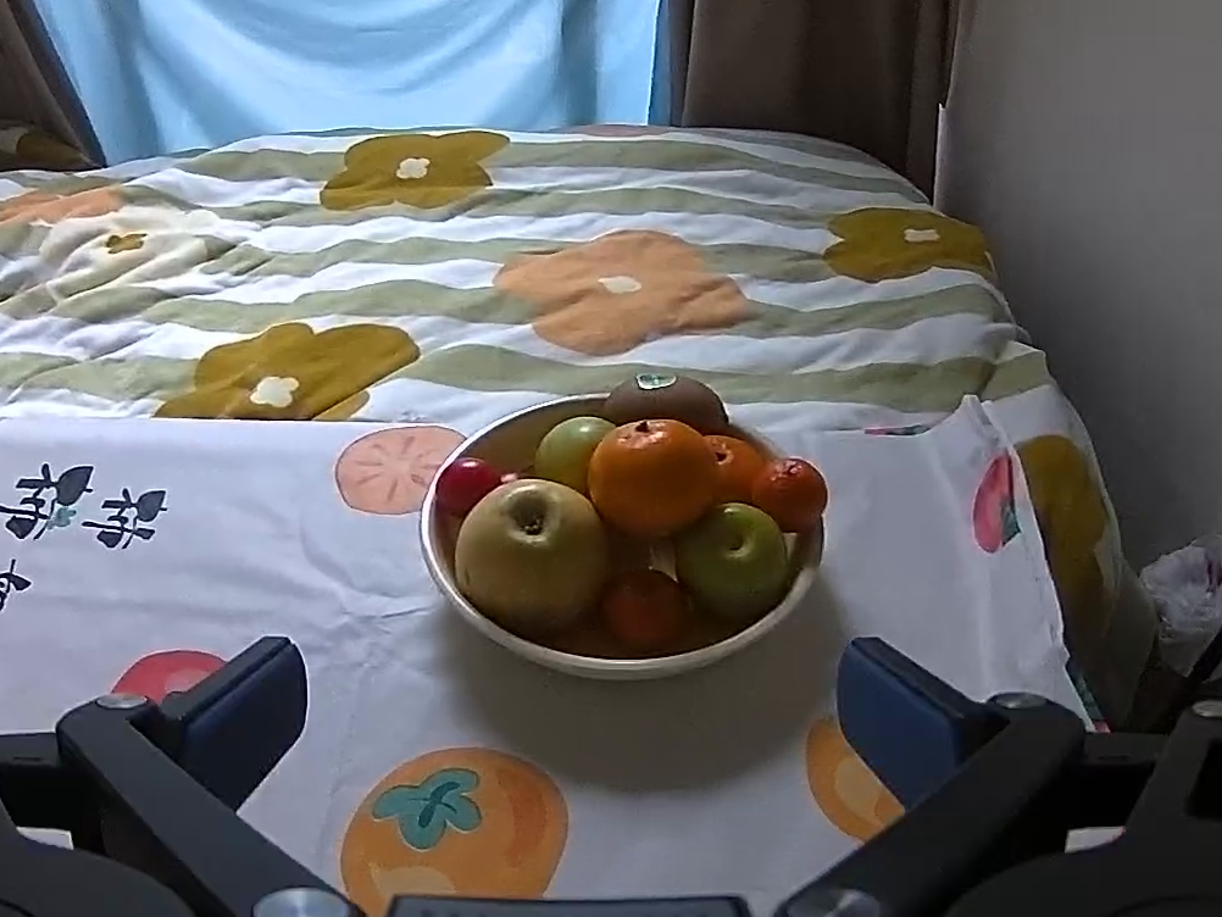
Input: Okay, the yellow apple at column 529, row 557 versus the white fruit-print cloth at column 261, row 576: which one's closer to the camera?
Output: The yellow apple is closer.
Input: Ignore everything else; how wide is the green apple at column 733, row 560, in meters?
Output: My estimate is 0.051 m.
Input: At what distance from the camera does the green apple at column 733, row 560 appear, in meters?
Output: Roughly 0.400 m.
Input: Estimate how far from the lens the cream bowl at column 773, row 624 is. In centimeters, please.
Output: I'd say 38.7 cm.
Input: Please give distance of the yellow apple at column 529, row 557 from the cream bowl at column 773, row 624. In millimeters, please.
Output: ~111 mm
